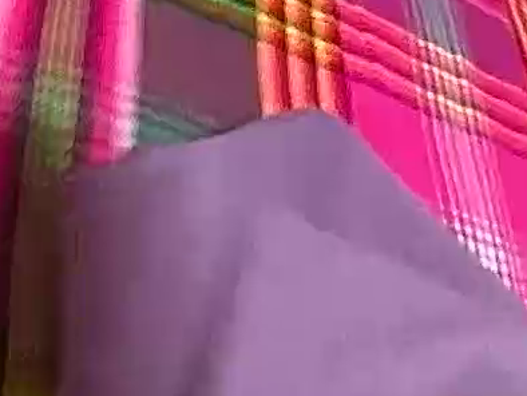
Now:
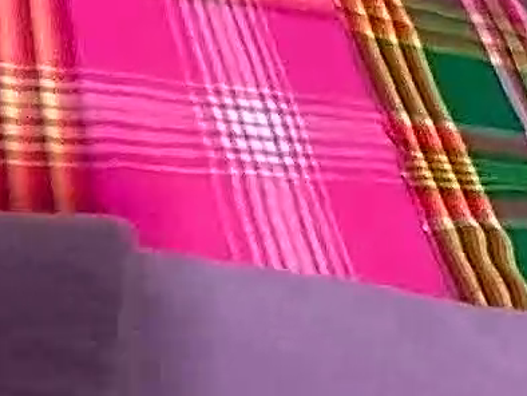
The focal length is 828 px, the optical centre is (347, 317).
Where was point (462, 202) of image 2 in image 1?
out of view
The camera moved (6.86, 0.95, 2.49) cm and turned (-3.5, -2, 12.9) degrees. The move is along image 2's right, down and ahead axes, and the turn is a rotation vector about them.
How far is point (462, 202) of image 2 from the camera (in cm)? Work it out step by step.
Match in image 1: out of view, so can't triangulate
Estimated depth ~ 25.0 cm
